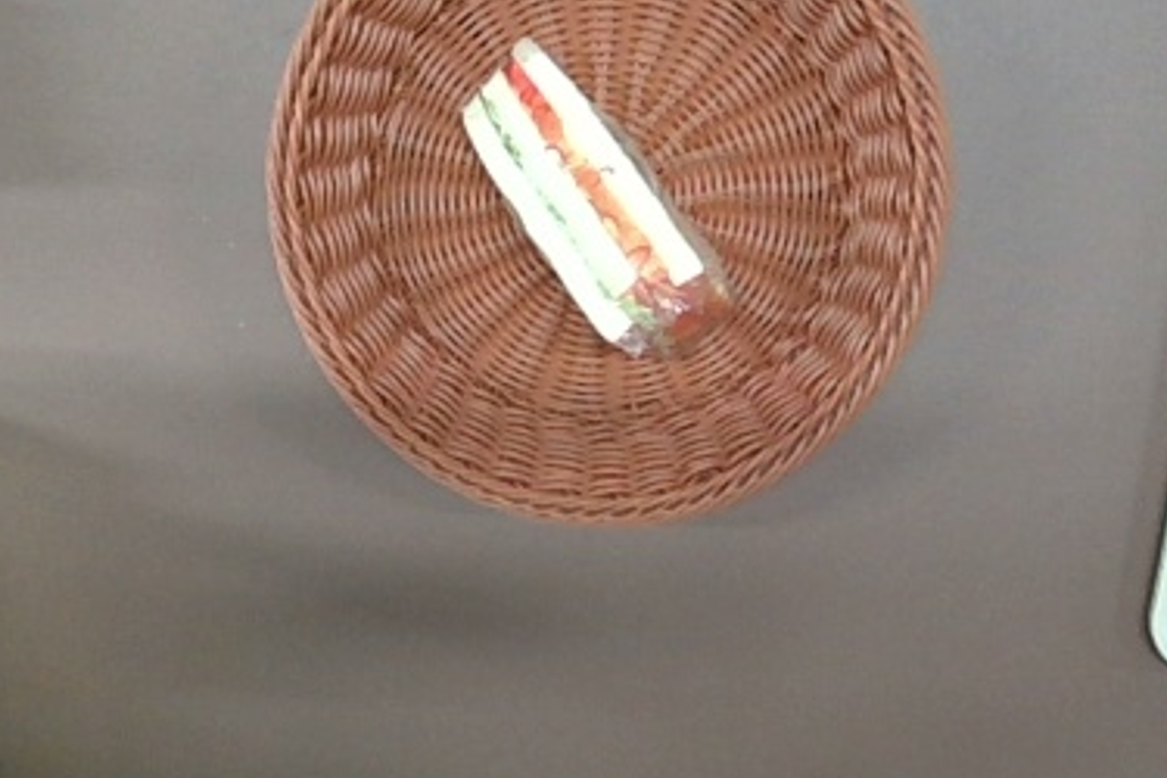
To grasp the sandwich near <589, 203>, the gripper must open about 5.0 cm.
Relative to the camera, the sandwich near <589, 203> sits at a depth of 47.4 cm.
